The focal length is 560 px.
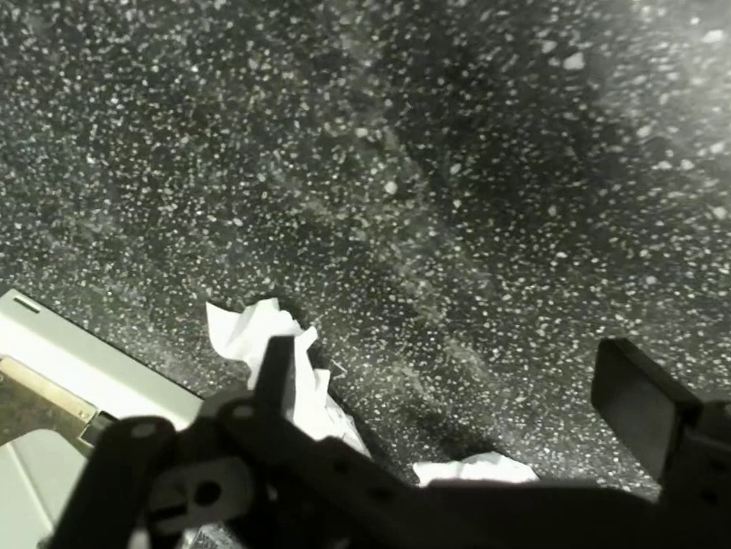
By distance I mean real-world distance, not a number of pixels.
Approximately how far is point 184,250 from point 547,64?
0.172 metres

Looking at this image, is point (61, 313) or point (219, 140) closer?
point (219, 140)

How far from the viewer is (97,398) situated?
31.0cm

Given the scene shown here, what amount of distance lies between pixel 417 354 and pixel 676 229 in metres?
0.118

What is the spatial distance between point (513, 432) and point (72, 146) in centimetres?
24.5

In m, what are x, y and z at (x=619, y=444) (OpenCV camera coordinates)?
(0.119, 0.080, 0.268)

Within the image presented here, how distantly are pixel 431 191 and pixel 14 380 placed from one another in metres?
0.252

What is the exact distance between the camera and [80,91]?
0.730 feet

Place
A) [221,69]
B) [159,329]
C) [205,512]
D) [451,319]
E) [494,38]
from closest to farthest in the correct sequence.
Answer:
[205,512] → [494,38] → [221,69] → [451,319] → [159,329]

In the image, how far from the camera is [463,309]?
243 millimetres

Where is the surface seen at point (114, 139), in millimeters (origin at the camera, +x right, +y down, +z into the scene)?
(-106, -57, 232)

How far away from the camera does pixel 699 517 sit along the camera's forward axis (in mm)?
81

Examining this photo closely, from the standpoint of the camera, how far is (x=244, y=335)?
26.0 centimetres

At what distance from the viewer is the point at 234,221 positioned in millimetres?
243

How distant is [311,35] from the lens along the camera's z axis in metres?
0.190

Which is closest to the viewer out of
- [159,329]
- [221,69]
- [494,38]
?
[494,38]

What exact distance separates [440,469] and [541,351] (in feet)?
0.233

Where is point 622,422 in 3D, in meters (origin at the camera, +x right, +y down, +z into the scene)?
(0.067, 0.038, 0.148)

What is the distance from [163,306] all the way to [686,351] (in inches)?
9.46

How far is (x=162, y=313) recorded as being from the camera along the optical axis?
289mm

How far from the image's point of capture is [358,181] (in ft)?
0.717

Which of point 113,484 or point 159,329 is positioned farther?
point 159,329

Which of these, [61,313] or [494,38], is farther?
[61,313]
